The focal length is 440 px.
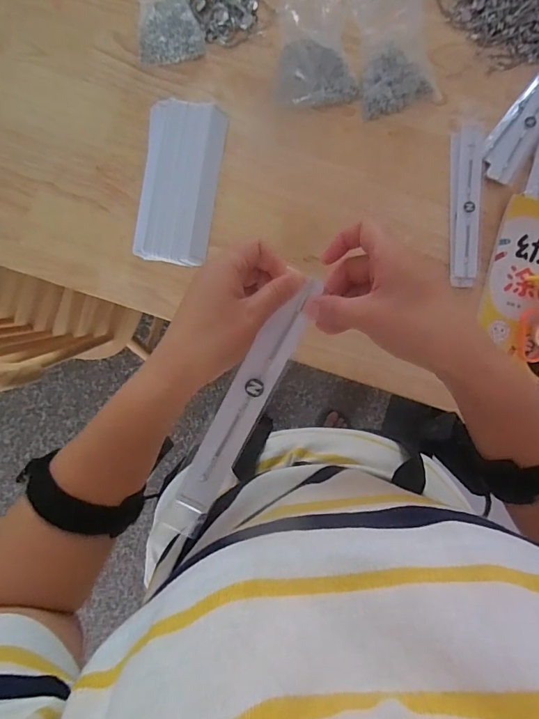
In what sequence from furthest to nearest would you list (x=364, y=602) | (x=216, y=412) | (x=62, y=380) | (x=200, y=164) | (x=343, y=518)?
(x=62, y=380), (x=200, y=164), (x=216, y=412), (x=343, y=518), (x=364, y=602)

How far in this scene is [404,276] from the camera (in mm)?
278

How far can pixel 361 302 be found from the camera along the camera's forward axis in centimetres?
29.6

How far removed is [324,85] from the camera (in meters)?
0.58

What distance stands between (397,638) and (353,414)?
1086 mm

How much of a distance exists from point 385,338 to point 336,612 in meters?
0.16

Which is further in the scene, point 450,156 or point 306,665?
point 450,156

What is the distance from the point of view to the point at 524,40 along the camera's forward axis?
593mm

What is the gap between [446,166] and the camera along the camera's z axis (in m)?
0.59

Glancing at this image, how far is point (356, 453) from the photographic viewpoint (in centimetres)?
44.4

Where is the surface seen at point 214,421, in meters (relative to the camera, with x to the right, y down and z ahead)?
(-0.044, 0.049, 0.353)

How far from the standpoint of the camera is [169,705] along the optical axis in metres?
0.17

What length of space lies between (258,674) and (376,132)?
2.027ft

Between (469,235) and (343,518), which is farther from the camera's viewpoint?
(469,235)

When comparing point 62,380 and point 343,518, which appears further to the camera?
point 62,380

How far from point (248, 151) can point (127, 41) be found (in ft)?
0.71

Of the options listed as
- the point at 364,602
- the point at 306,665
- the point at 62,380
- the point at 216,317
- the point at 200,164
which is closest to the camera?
the point at 306,665

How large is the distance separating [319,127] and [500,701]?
62.1cm

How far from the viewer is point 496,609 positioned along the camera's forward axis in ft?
0.63

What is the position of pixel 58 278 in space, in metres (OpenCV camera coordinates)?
(-0.279, -0.107, 0.583)

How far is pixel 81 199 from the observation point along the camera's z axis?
580 mm

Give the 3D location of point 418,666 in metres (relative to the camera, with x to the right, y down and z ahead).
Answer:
(0.063, 0.129, 0.185)

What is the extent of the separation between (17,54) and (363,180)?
0.49 metres
